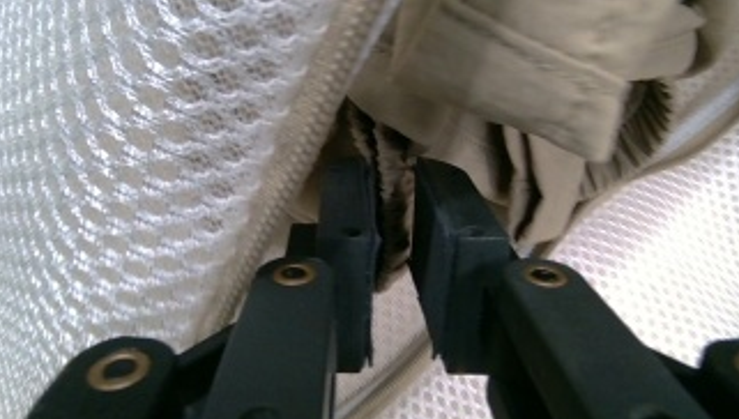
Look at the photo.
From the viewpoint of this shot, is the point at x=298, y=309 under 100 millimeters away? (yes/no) Yes.
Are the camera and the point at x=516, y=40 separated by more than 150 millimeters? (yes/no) No.
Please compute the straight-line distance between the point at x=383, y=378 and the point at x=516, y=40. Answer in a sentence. It comes to 114 millimeters.
